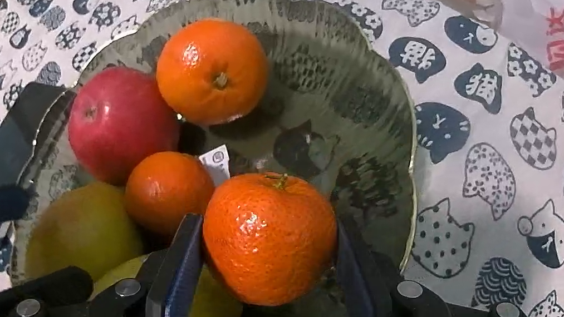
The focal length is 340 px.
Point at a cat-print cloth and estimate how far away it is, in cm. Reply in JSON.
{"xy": [543, 211], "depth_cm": 15.2}
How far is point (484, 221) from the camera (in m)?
0.15
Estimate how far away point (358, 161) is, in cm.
18.1
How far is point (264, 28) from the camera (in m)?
0.21
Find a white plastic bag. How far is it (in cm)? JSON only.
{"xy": [549, 8], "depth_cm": 38.0}
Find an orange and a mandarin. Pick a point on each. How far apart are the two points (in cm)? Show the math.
Orange: at (212, 70), depth: about 17.4 cm
Mandarin: at (169, 183), depth: about 16.3 cm
Difference in the image plane: about 6.1 cm
Depth difference = 17.4 - 16.3 = 1.1 cm
Distance = sqrt(difference in the image plane^2 + depth difference^2) = sqrt(6.1^2 + 1.1^2) = 6.2 cm
